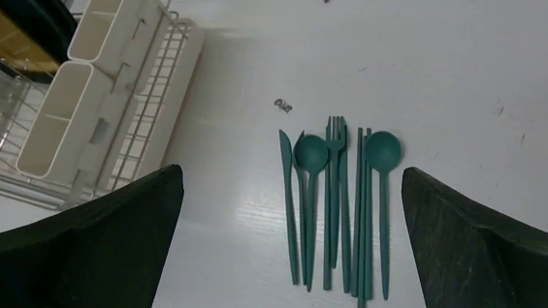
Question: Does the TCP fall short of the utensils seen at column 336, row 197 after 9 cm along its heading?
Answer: yes

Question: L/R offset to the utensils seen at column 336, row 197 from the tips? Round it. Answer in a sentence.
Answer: I need to move sideways to line up with the utensils seen at column 336, row 197, and the move is 4 cm right.

